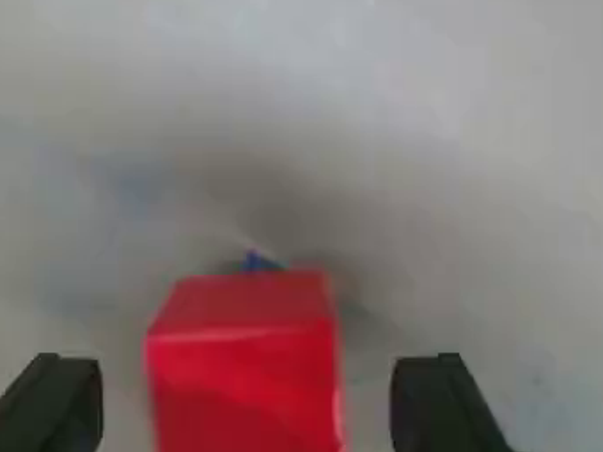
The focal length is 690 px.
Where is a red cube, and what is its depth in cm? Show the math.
Position in the image: (243, 373)
Edge pixels: (153, 395), (337, 382)
Size in the image = √((337 - 153)² + (395 - 382)²) = 184 px
Physical size ≈ 4.7 cm
Distance from the camera = focal length × physical size / size in the image = 690 × 4.7 / 184 = 17.6 cm
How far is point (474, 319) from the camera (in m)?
0.279
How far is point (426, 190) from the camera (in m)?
0.274
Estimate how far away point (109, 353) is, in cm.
28.0
